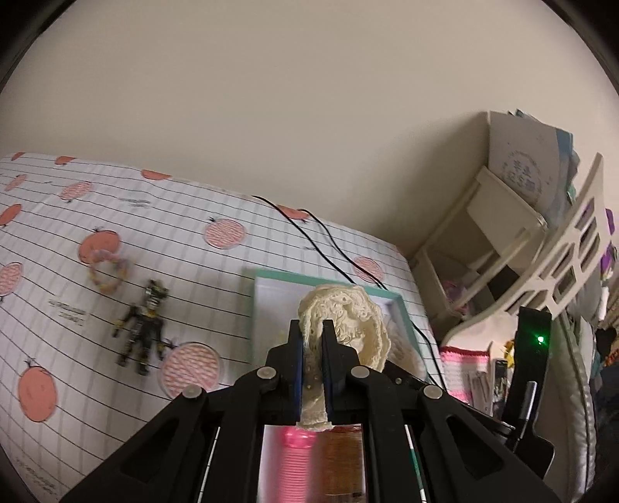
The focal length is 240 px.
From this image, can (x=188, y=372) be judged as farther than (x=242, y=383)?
Yes

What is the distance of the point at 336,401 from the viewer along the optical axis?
6.9cm

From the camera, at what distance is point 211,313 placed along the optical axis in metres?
0.253

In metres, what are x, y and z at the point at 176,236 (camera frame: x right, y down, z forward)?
(-0.189, -0.042, 0.302)

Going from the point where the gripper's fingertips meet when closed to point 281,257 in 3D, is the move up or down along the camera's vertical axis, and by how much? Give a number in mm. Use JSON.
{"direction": "up", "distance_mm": 47}

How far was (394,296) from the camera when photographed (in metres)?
0.362

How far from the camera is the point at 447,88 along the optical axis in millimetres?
300

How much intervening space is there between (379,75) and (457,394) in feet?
1.899

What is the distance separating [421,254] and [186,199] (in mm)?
557

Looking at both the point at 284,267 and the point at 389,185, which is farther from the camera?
the point at 389,185

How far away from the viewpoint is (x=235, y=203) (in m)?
0.404

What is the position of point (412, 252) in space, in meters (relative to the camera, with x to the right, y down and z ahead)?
(0.285, -0.037, 0.603)

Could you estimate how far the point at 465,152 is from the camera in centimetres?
39.7

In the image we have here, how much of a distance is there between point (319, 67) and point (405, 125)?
0.194 meters

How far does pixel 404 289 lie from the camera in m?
0.434

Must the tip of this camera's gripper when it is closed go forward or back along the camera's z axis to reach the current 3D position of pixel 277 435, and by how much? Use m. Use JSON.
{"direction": "forward", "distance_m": 0.057}

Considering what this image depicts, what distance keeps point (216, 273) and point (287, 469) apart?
0.243m

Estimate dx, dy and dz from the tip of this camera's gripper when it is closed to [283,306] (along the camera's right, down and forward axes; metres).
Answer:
(-0.031, 0.017, 0.166)

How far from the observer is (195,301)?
254 millimetres

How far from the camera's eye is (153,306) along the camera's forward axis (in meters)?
0.202

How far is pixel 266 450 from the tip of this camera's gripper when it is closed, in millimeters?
152

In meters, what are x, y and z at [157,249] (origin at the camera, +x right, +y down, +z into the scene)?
(-0.204, -0.022, 0.274)

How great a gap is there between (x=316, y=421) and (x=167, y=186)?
429 millimetres

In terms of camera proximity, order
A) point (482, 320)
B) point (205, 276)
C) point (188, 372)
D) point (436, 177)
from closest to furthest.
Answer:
point (188, 372), point (205, 276), point (482, 320), point (436, 177)

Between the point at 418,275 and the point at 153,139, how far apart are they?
0.697 m

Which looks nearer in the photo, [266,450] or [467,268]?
[266,450]

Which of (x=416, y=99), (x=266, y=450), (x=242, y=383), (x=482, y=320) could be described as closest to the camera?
(x=242, y=383)
